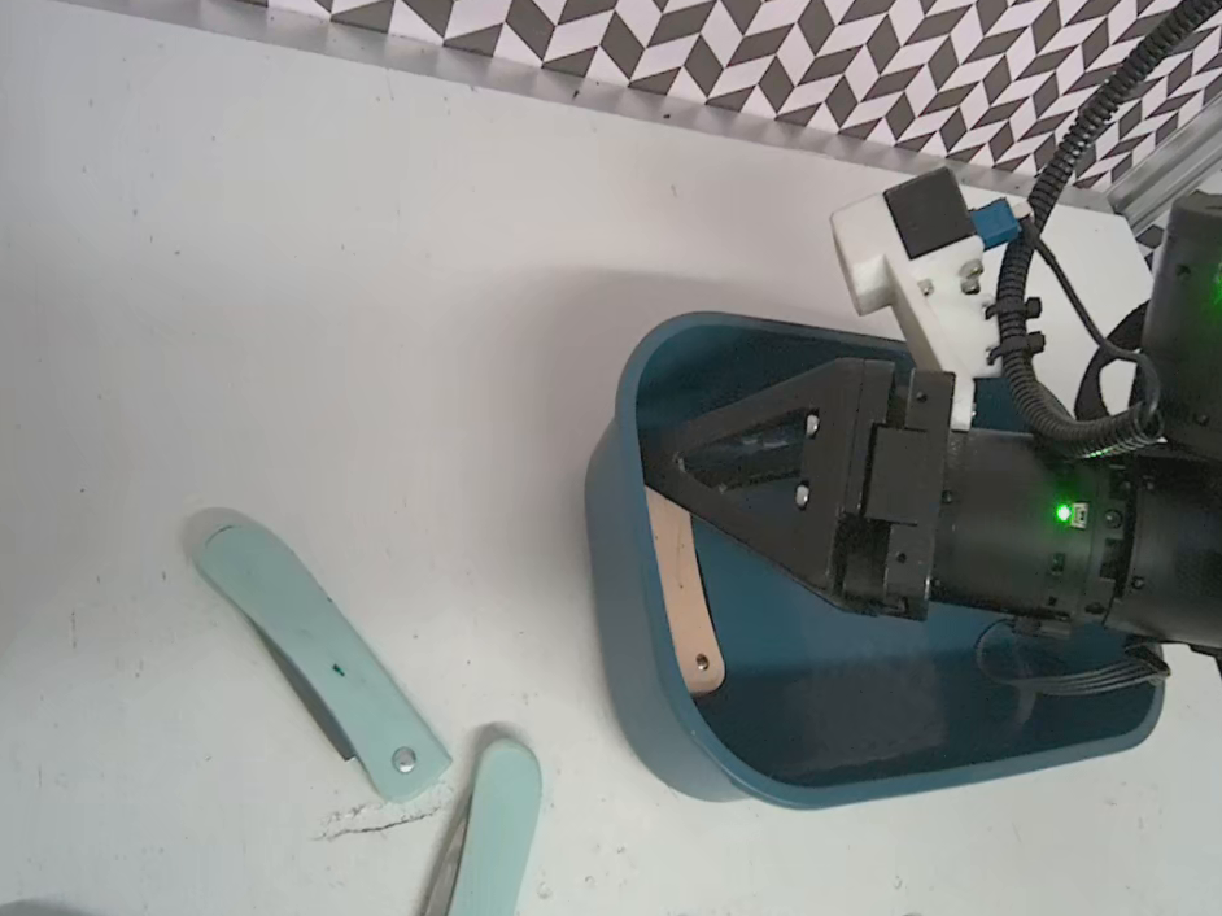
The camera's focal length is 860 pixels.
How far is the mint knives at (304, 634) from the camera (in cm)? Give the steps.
Physical size ≈ 9.9 cm
Opposite edges: (217, 523), (427, 791)
Size in the image = √((427 − 217)² + (791 − 523)²) = 340 px
Distance = focal length × physical size / size in the image = 860 × 9.9 / 340 = 25.0 cm
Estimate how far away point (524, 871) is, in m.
0.274
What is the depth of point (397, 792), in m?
0.261
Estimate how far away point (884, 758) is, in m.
0.364
